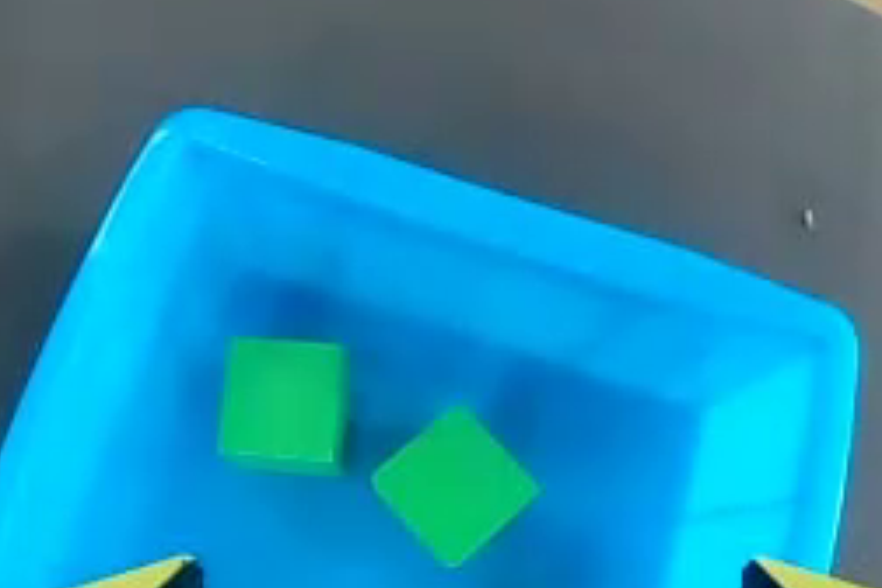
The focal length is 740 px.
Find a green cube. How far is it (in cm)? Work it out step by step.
Pixel: (456, 484)
Edges: (414, 440), (496, 532)
Size in pixels = sqrt((496 - 414)**2 + (532 - 440)**2) = 123 px
True size ~ 2.8 cm
Distance = focal length * true size / size in pixels = 740 * 2.8 / 123 = 16.8 cm
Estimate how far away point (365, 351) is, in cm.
20.9
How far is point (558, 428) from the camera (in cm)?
20.7
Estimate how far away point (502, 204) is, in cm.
15.4
